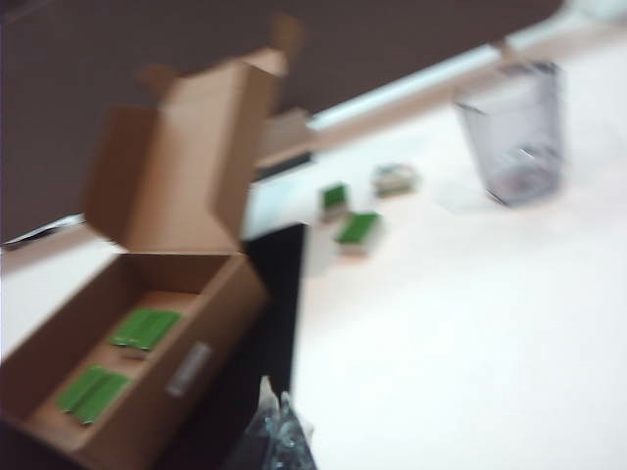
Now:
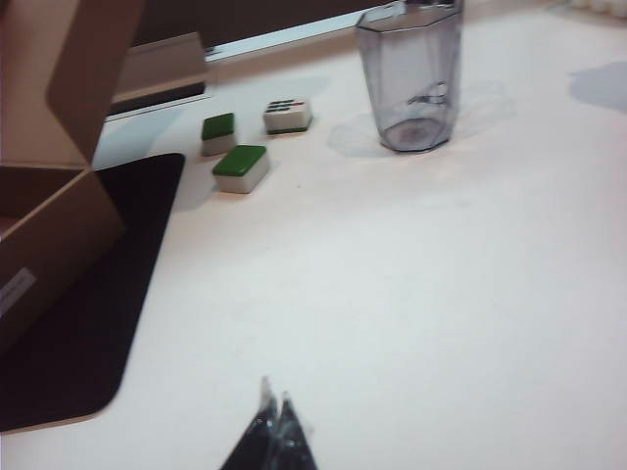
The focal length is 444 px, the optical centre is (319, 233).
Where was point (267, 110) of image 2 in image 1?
[374, 175]
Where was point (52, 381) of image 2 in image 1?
[232, 436]
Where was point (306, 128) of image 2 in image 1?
[412, 187]
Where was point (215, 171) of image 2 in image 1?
[336, 240]
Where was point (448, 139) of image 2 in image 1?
[556, 187]
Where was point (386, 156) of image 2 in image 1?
[495, 209]
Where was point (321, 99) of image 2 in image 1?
[423, 156]
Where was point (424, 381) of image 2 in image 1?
[565, 438]
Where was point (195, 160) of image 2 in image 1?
[315, 227]
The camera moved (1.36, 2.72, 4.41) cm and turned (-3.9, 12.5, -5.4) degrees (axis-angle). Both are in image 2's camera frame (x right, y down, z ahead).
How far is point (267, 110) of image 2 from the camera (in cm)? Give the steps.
In image 1: (374, 175)
Lens distortion: small
With the camera's turn undone = (374, 175) rotated by (3.9, -12.5, 5.4) degrees = (284, 145)
Shift in y = 145 - 110 = 35 px
Pixels from centre = 145 - 233 = -88 px
Depth = (focal length · move down - pixels from centre · move ahead) / shift = (444 · 2.72 - (-88) · 4.41) / 35 = (1207.68 - (-388.08)) / 35 = 1595.76 / 35 = 45.6 cm
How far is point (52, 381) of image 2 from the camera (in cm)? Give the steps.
In image 1: (232, 436)
Lens distortion: small
With the camera's turn undone = (232, 436) rotated by (3.9, -12.5, 5.4) degrees = (111, 400)
Shift in x = 111 - 52 = 59 px
Pixels from centre = 111 - 319 = -208 px
Depth = (focal length · move right - pixels from centre · move ahead) / shift = (444 · 1.36 - (-208) · 4.41) / 59 = (603.84 - (-917.28)) / 59 = 1521.12 / 59 = 25.8 cm
